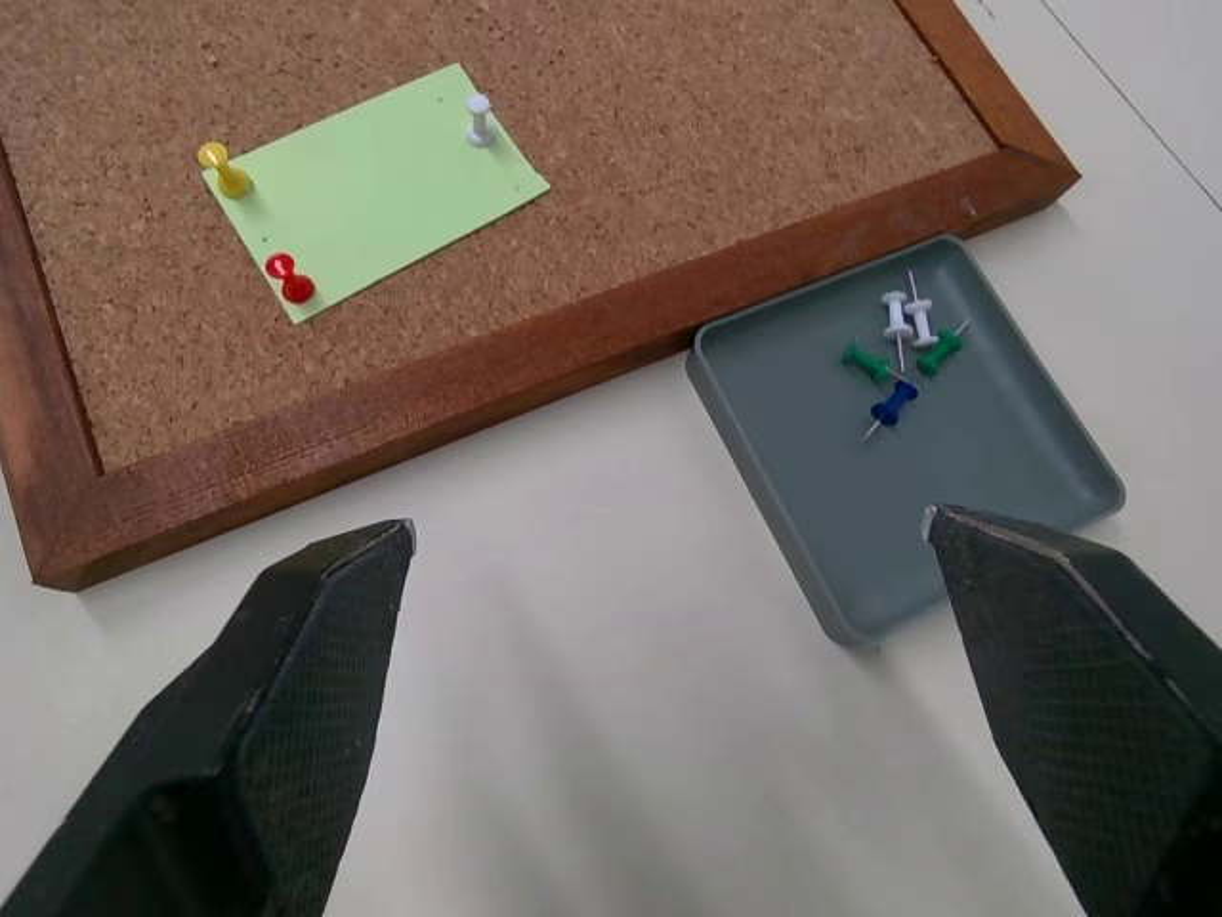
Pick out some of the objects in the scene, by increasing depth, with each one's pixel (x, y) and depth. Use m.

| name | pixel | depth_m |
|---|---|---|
| red push pin | [294, 287] | 0.184 |
| yellow push pin | [233, 180] | 0.188 |
| blue push pin | [884, 413] | 0.196 |
| green paper note | [358, 195] | 0.197 |
| green push pin | [879, 369] | 0.199 |
| white push pin | [898, 329] | 0.204 |
| gray plastic tray | [993, 430] | 0.204 |
| white push pin | [482, 134] | 0.205 |
| green push pin | [949, 342] | 0.207 |
| white push pin | [919, 308] | 0.208 |
| cork board | [703, 159] | 0.215 |

